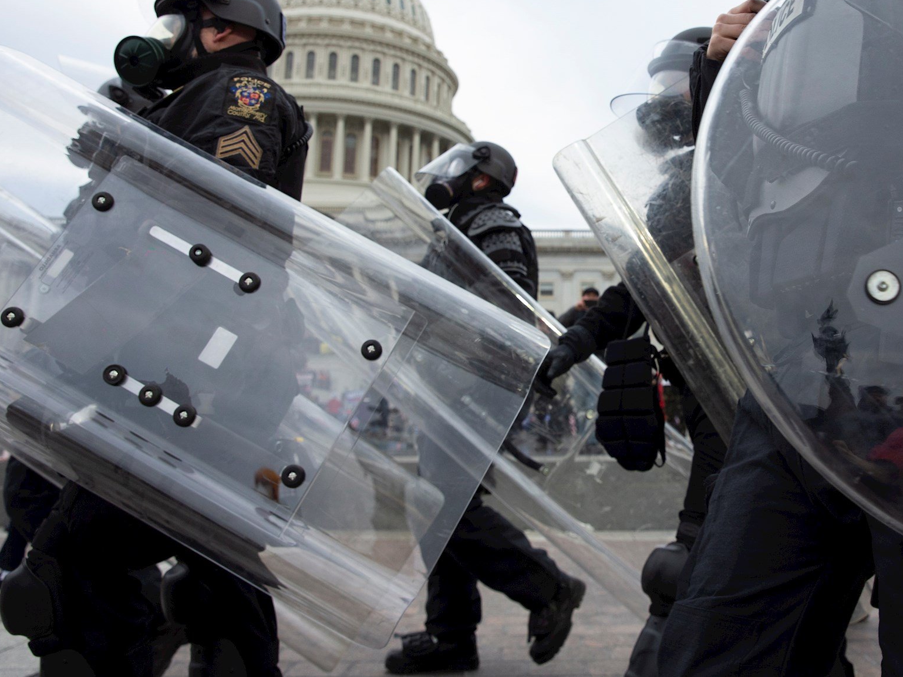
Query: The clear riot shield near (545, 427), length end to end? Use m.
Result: I make the clear riot shield near (545, 427) about 1.21 m.
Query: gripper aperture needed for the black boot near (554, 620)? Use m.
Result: Maybe 0.09 m.
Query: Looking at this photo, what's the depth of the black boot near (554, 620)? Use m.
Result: It's about 2.76 m away.
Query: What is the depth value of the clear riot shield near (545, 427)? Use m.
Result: I'd say 2.93 m.
